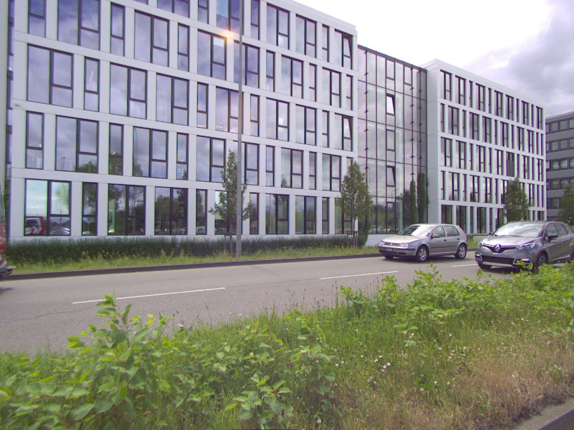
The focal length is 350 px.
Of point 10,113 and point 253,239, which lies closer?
point 10,113

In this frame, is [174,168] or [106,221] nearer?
[106,221]

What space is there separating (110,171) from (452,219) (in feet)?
113

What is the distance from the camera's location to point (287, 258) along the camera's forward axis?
13.0 metres

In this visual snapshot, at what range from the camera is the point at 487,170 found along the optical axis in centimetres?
4434

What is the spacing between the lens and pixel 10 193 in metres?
6.56

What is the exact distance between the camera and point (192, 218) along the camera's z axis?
23.3m

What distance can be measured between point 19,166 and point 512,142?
53008 mm

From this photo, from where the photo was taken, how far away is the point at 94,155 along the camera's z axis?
20.2 metres

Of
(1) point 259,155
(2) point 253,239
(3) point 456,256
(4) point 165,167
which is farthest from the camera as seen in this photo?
(1) point 259,155

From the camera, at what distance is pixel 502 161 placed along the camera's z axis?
46.0m

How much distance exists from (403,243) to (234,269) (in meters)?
7.09

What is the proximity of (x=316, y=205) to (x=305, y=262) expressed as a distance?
17.7 m

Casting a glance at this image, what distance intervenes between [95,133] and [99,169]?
2055 millimetres

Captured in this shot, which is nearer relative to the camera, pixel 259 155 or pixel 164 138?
pixel 164 138

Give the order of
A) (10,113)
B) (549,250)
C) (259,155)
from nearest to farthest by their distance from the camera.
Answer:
(549,250) → (10,113) → (259,155)

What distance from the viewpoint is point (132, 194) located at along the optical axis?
88.2ft

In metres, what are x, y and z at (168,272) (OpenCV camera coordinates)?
(-3.26, 1.52, 9.56)

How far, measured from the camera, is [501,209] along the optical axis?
37052 millimetres

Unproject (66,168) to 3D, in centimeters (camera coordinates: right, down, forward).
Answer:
(-1247, -254, 1943)

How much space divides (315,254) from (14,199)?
973 cm

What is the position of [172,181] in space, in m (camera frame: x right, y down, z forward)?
(-7.45, -2.11, 22.61)

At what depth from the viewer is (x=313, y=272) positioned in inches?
387
